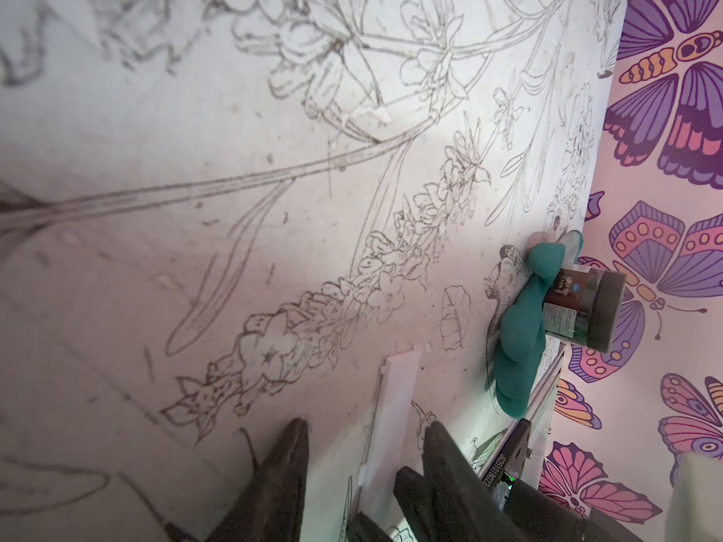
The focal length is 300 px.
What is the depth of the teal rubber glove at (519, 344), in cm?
22.0
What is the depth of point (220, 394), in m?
0.076
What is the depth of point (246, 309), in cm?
7.7
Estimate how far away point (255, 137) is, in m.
0.071
